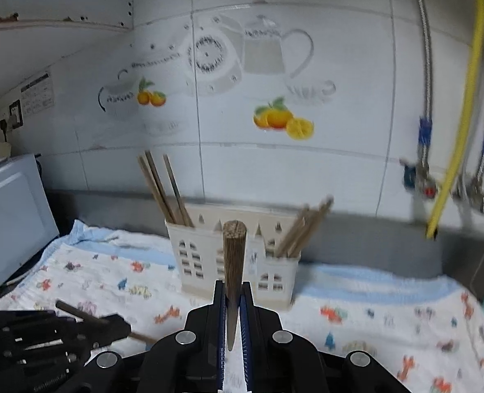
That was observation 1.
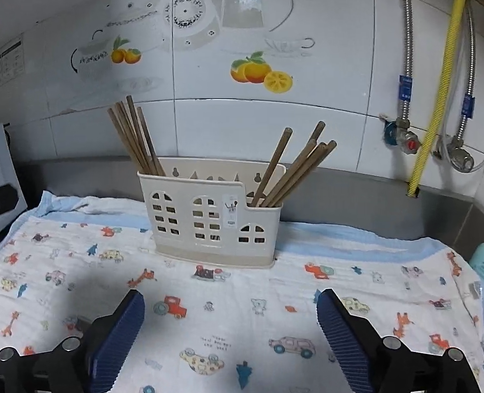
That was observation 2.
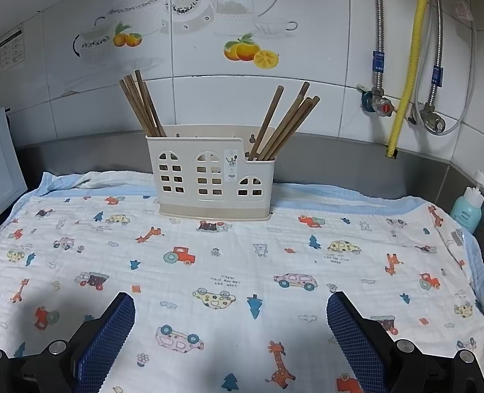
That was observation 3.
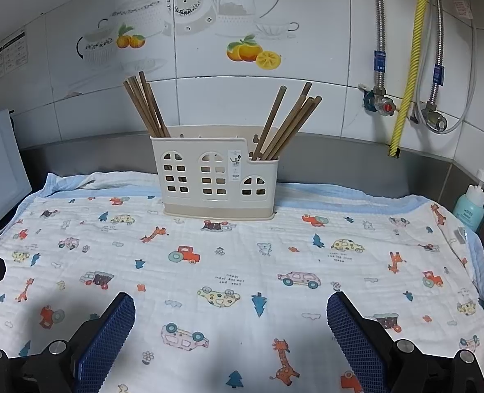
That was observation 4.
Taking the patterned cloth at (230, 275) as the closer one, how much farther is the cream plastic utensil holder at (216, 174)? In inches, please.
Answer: 2.6 inches
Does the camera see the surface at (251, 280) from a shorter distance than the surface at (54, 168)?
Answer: yes
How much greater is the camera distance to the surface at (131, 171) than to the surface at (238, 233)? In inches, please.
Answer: 5.3 inches
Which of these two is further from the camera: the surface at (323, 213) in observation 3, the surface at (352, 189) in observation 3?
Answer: the surface at (352, 189) in observation 3
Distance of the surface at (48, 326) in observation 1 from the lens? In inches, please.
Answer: 5.6 inches
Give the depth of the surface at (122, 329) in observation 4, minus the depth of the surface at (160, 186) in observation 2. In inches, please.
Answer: -9.4 inches
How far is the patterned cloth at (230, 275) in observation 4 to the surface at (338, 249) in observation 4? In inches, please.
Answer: 6.7 inches
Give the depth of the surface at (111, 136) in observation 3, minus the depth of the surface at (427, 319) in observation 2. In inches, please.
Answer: 8.4 inches
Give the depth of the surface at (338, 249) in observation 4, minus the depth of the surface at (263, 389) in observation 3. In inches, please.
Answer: 6.8 inches
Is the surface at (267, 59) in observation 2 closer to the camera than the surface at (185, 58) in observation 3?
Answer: yes
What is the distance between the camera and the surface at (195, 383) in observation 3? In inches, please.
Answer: 7.4 inches
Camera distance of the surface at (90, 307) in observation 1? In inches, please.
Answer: 14.2 inches
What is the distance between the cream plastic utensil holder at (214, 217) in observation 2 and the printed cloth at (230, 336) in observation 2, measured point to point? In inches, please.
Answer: 6.0 inches
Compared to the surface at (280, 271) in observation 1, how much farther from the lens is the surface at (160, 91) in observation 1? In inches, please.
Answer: 3.4 inches
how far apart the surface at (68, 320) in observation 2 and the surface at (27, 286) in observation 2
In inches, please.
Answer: 5.0 inches
